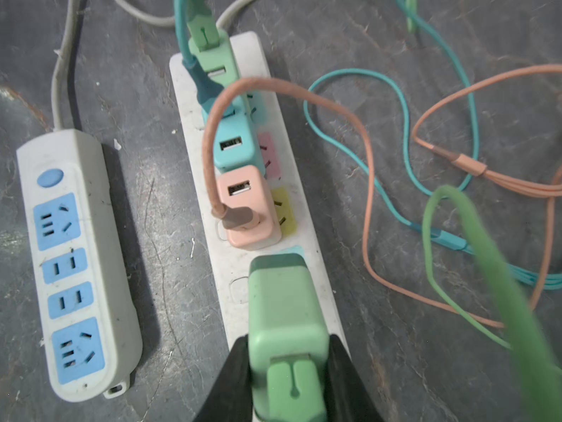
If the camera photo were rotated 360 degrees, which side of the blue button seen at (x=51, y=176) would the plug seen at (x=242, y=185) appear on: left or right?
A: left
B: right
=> B
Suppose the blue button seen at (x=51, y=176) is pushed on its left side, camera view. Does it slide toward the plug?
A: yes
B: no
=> A
